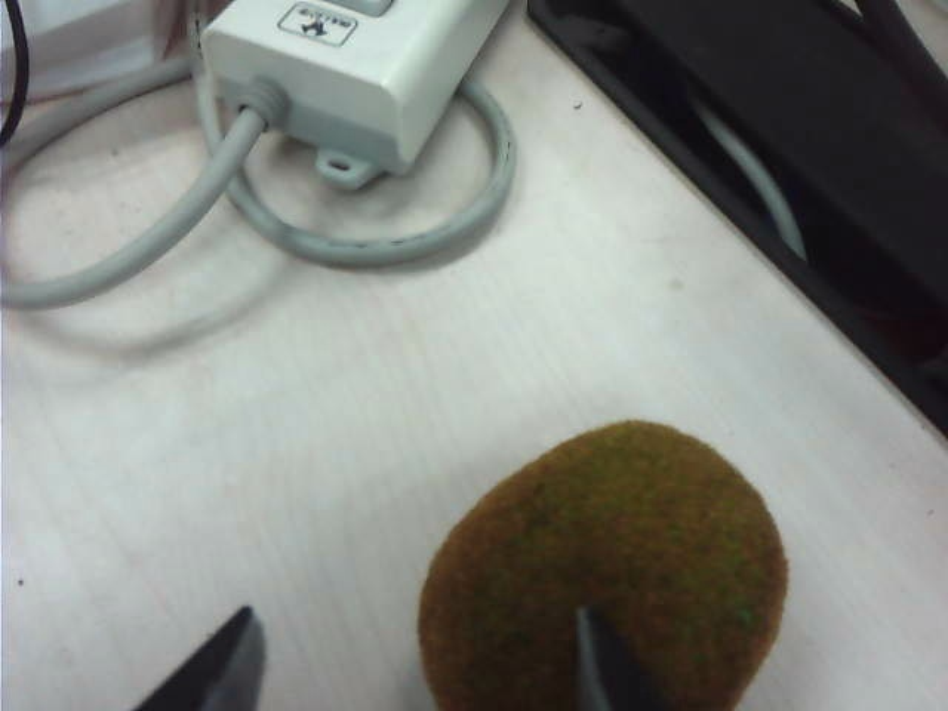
Side of the white power strip at <356, 59> the gripper is on (as seen in the image): right
From the kiwi at <608, 585>, the jaws are off to the left as seen in the photo.
In distance from the camera, the white power strip at <356, 59> compared with the kiwi at <608, 585> is farther.
In image terms, the vertical direction the white power strip at <356, 59> must move to reach the kiwi at <608, 585> is down.
